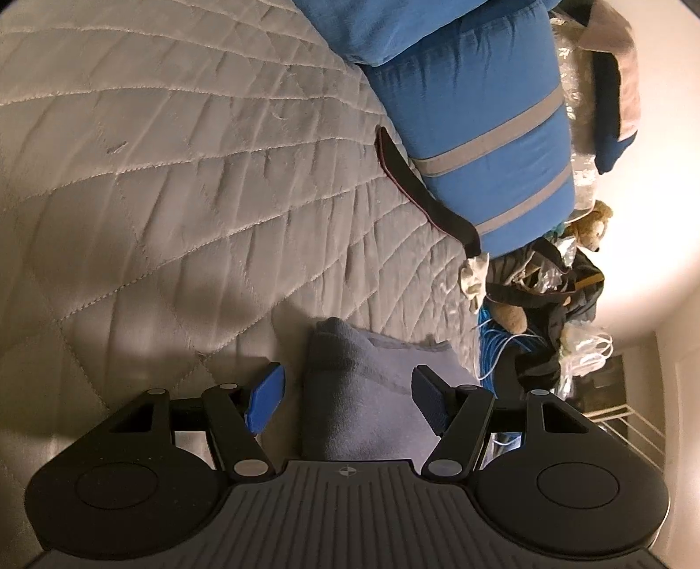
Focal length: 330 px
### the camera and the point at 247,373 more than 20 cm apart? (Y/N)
N.

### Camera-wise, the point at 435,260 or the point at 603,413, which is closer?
The point at 435,260.

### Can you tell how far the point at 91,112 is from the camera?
Approximately 8.8 cm.

